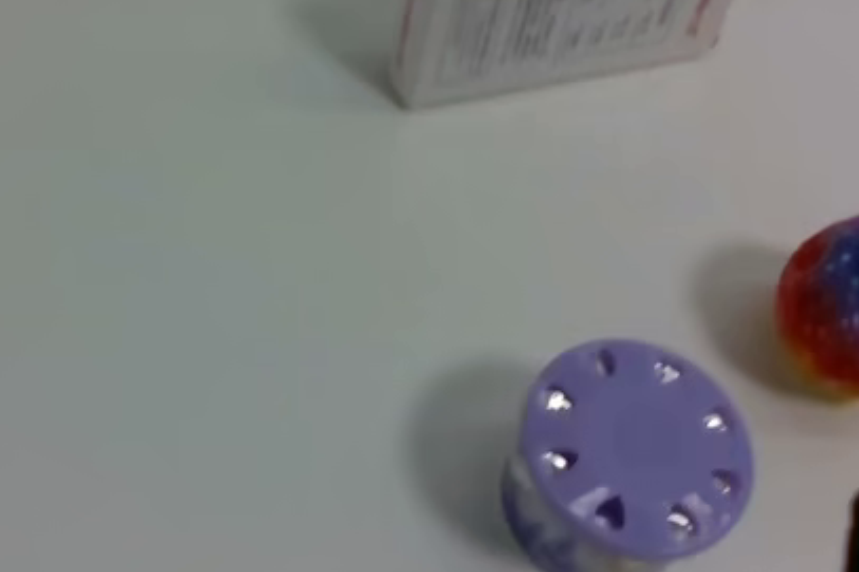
Do you know how wide the can at 627,465 is (cm)? A rough figure will do. Tell me briefly.
To fit around the can at 627,465, the fingers should spread 8 centimetres.
What distance is the can at 627,465 from the camera at (cm)? A rough figure will do. Tell me briefly.
The can at 627,465 is at a depth of 39 centimetres.
